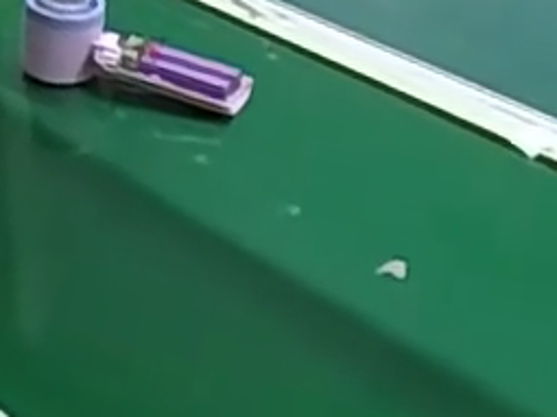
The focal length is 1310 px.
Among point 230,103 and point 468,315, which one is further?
point 230,103

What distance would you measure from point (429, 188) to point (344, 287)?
0.362 ft

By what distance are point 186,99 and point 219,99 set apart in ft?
0.072

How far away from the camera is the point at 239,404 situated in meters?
0.662

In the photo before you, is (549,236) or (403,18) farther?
(403,18)

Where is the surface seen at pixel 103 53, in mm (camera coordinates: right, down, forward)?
(-118, -105, 880)

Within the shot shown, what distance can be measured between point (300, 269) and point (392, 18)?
0.322 meters

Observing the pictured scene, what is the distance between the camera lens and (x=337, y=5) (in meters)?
1.020

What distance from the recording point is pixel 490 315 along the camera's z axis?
0.704m

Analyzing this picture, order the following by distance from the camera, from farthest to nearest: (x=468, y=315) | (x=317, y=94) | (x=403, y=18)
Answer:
(x=403, y=18), (x=317, y=94), (x=468, y=315)

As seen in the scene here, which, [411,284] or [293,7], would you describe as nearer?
[411,284]

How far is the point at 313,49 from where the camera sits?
0.960 meters

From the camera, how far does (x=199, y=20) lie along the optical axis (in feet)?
3.228

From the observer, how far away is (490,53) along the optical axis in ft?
3.134

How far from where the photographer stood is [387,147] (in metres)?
0.844

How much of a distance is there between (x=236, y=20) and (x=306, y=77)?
0.097 m

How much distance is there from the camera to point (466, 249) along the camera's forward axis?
75.3 centimetres

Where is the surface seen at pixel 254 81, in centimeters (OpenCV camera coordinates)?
(-1.7, -8.7, 90.5)

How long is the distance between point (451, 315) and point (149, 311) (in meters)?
0.160

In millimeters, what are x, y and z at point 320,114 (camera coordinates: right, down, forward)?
(27, -62, 879)

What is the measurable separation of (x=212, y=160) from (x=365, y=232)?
0.118 m

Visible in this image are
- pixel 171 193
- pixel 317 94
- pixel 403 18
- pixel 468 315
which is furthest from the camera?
pixel 403 18

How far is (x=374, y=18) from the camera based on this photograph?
1.003 meters
